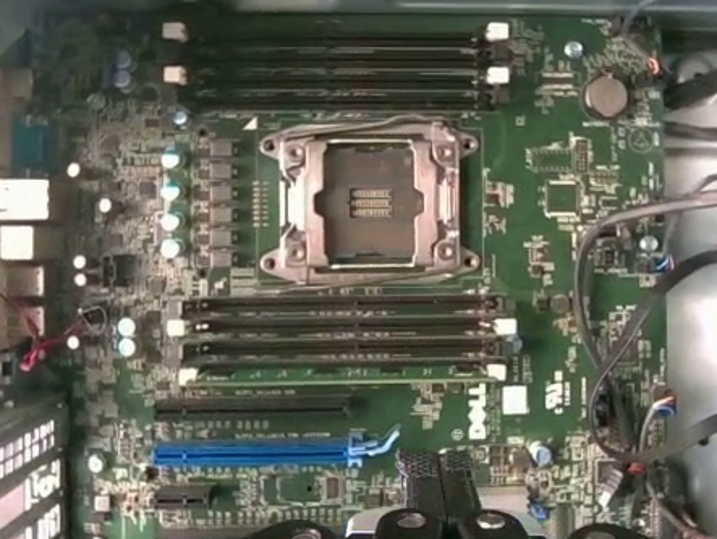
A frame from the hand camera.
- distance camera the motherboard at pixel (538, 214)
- I'd estimate 12.0 inches.
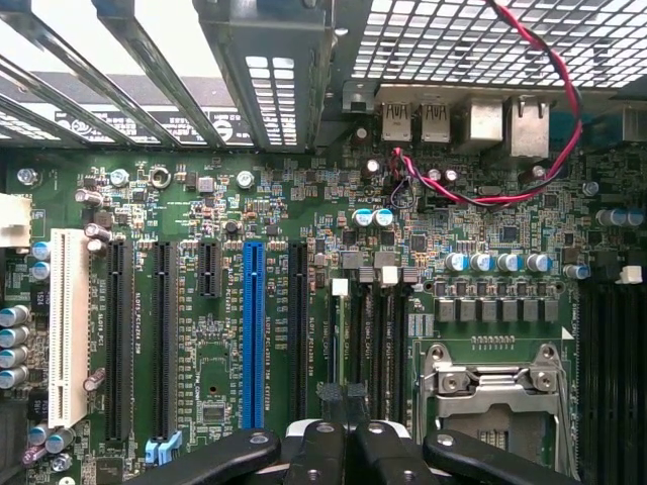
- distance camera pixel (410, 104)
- I'd estimate 7.0 inches.
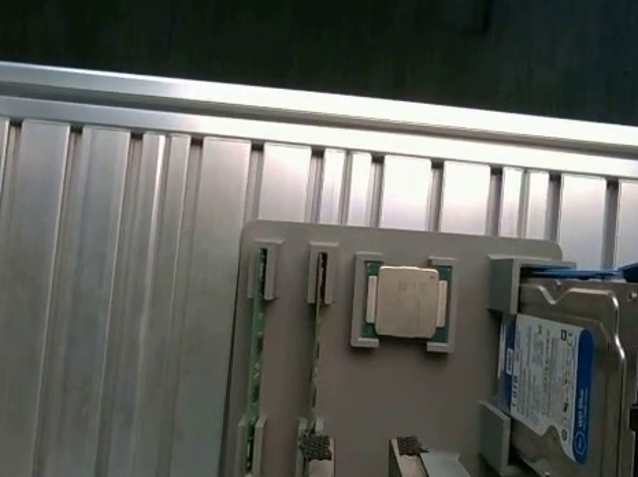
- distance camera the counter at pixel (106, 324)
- I'd estimate 13.8 inches.
